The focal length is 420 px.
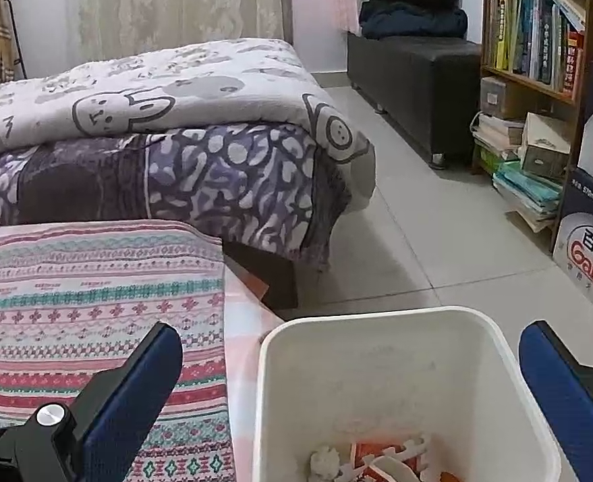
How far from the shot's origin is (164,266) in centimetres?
50.7

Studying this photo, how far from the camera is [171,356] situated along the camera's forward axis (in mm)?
107

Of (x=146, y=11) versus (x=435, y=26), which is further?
(x=146, y=11)

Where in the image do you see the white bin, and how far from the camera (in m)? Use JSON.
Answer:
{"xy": [405, 446], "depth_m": 0.483}

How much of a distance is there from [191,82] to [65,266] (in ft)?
1.41

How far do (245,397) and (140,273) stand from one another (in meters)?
0.23

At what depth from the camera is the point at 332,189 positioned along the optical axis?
28.40 inches

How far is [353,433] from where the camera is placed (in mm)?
486

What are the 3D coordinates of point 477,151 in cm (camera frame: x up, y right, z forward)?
(28.7, 58.1, 123.5)

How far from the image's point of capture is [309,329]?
403 millimetres

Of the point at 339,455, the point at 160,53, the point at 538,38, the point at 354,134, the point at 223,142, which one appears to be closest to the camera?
the point at 339,455

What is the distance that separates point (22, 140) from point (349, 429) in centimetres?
78.2

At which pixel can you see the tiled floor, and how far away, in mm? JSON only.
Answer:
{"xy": [419, 242], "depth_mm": 981}

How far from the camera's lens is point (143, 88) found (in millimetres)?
728

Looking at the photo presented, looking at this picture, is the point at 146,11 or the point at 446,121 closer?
the point at 446,121

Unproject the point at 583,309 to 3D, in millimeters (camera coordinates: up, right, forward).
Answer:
(-154, 584, 704)

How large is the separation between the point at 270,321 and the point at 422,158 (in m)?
1.17

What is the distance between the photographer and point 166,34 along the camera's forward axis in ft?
7.73

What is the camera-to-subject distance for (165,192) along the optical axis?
0.64m
